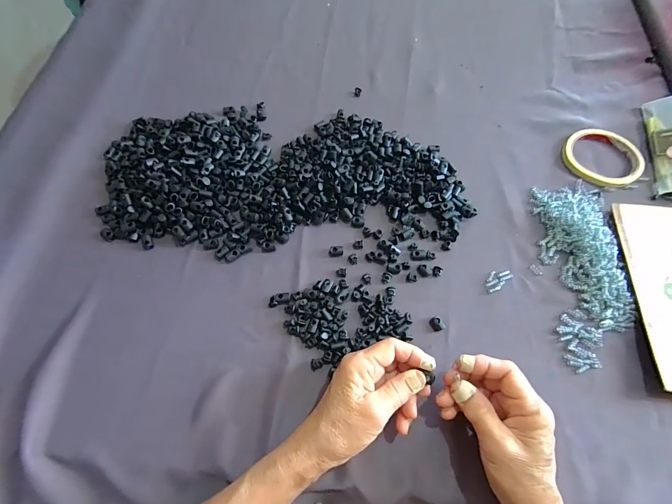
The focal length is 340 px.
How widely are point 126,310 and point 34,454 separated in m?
0.135

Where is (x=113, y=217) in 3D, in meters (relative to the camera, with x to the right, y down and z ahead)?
(-0.250, -0.039, 0.380)

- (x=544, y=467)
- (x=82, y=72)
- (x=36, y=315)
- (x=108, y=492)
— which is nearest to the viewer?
(x=544, y=467)

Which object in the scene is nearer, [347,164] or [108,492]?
[108,492]

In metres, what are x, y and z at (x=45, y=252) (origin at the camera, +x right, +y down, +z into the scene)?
(-0.315, 0.001, 0.366)

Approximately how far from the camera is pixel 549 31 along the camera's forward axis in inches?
21.83

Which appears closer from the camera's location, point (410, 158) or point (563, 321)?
point (563, 321)

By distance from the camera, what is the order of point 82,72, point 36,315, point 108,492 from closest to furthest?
point 108,492, point 36,315, point 82,72

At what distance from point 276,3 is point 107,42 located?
0.879 feet

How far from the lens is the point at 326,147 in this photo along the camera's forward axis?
0.416 m

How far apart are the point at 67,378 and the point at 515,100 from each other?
0.638 meters

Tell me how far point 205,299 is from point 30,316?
16.9 centimetres

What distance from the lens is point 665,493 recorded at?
0.293m

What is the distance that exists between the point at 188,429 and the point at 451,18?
0.677m

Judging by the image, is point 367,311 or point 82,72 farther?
point 82,72

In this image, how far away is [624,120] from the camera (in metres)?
0.477

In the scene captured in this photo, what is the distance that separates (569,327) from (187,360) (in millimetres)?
388

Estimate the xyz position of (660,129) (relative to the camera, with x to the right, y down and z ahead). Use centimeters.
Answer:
(43.8, -16.6, 45.6)

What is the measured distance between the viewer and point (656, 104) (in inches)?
18.65

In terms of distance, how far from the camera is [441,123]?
46.6 centimetres

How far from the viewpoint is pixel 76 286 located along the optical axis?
348 millimetres

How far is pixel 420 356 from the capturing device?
28.5 centimetres

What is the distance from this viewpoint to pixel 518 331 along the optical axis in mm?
348
